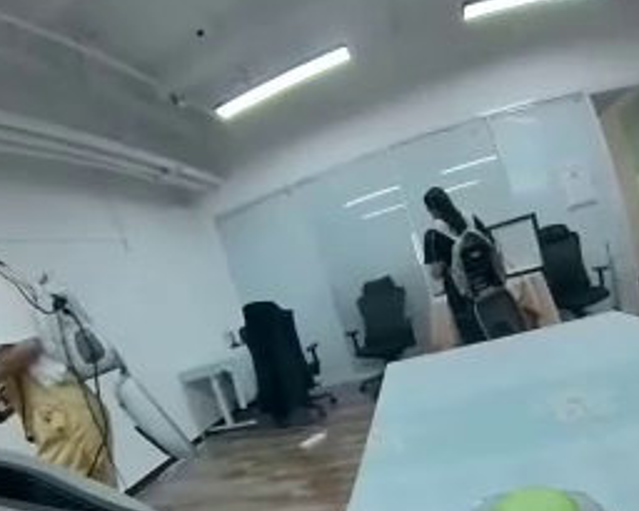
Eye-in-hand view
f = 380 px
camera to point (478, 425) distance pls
approximately 58.7 centimetres

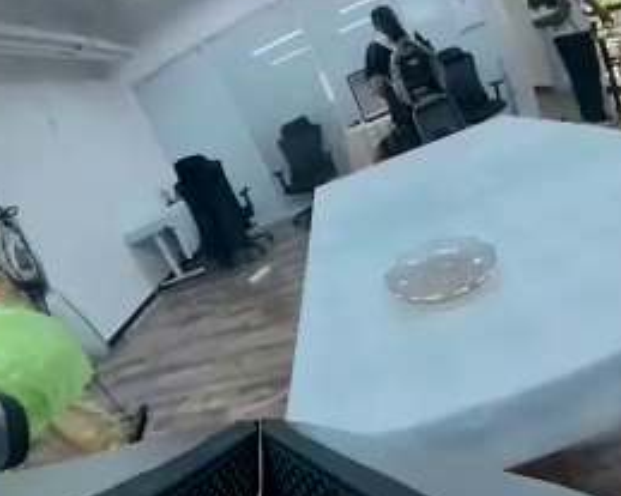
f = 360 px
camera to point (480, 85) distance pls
approximately 349.0 centimetres

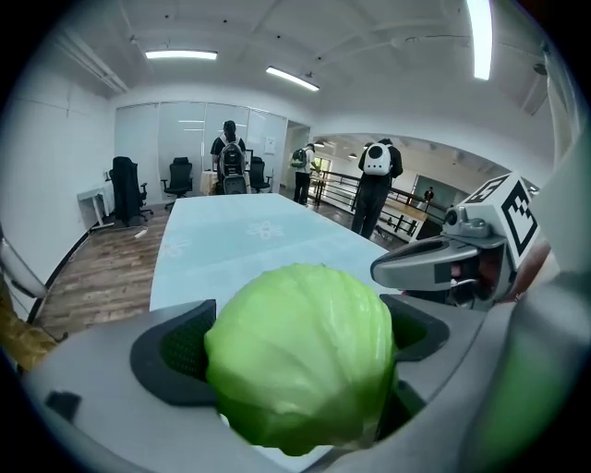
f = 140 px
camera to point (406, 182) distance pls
approximately 366.2 centimetres

